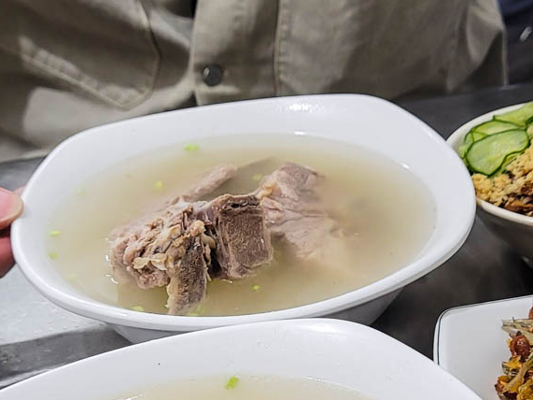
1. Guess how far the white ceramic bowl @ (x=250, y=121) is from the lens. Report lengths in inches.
Approximately 20.6 in.
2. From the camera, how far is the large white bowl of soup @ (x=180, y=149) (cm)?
The camera is 51.4 cm from the large white bowl of soup @ (x=180, y=149).
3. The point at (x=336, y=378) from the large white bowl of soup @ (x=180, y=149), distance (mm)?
Approximately 168 mm.
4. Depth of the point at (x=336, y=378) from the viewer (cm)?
Depth: 38.8 cm.
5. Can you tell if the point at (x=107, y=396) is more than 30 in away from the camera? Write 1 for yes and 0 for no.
0
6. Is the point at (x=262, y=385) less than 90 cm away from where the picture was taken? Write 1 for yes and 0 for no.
1
